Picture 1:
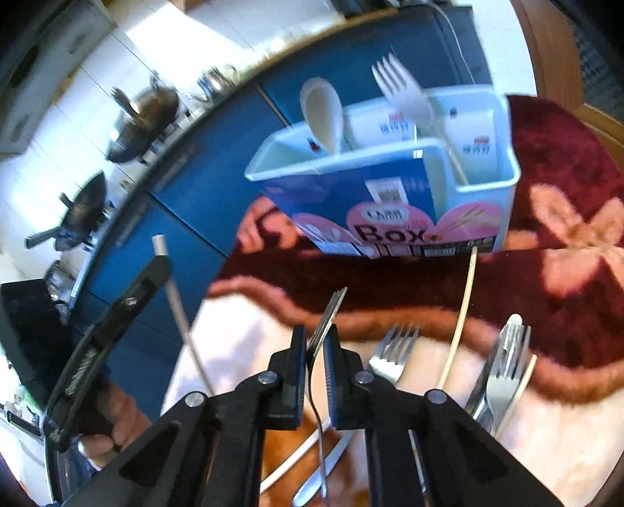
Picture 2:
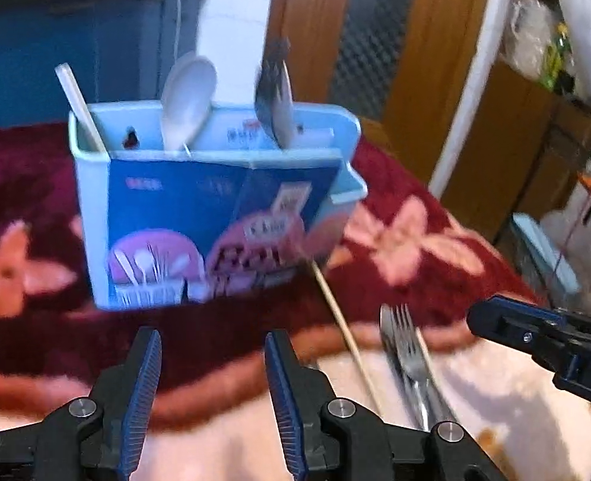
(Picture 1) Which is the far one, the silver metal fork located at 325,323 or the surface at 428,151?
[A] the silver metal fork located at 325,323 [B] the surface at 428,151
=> A
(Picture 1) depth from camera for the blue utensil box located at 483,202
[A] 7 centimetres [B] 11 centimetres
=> B
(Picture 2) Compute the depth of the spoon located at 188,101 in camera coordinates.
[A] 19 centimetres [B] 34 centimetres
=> A
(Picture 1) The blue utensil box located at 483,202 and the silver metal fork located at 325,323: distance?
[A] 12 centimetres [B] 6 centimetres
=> A
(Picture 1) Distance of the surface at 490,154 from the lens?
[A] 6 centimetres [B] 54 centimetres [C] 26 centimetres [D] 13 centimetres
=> D
